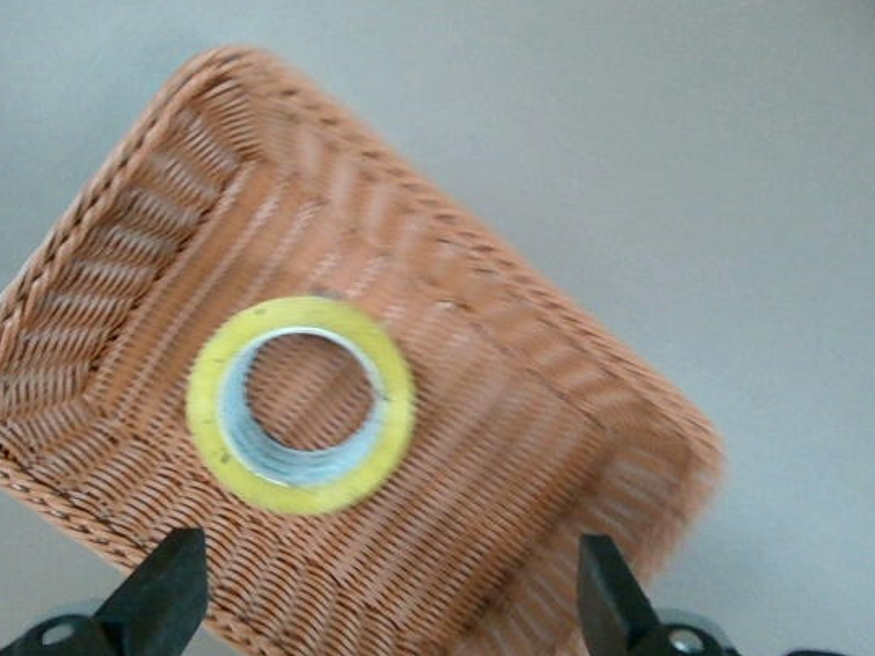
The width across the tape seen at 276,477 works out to 11 centimeters.
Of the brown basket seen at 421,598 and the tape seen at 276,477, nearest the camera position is the tape.
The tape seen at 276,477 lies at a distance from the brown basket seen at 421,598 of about 13 centimeters.
